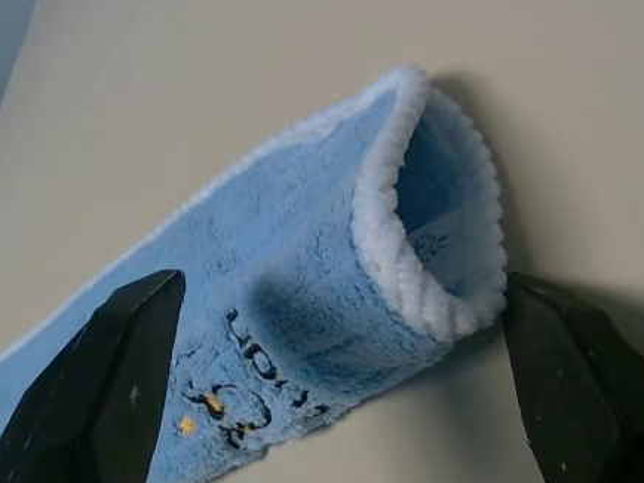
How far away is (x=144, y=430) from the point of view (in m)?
0.10

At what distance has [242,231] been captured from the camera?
0.636 ft

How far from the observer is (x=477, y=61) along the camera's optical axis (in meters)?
0.16

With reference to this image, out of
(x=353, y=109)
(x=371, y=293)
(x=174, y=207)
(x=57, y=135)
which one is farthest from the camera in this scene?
(x=57, y=135)

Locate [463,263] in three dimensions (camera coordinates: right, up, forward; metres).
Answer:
(0.030, -0.005, 0.128)

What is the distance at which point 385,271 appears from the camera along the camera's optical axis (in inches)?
4.59

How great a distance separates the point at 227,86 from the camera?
0.28 m

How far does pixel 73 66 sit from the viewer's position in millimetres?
639

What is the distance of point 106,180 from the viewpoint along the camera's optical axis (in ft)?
1.25

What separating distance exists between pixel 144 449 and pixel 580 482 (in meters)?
0.07

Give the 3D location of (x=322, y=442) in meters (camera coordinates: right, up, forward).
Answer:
(0.000, -0.051, 0.151)

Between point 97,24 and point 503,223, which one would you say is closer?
point 503,223

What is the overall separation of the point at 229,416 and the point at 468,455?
0.229 feet

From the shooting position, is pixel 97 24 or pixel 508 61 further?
pixel 97 24

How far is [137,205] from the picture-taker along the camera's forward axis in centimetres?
31.7

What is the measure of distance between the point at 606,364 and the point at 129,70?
419 millimetres

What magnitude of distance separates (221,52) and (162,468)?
8.28 inches

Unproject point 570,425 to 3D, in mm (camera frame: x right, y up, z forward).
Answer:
(38, -29, 94)

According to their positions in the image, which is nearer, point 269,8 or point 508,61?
point 508,61

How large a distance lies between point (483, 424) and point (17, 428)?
0.292 feet

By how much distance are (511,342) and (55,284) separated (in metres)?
0.34

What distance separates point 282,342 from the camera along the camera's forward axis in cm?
14.6

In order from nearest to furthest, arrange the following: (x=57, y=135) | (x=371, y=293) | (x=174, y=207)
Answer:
(x=371, y=293)
(x=174, y=207)
(x=57, y=135)
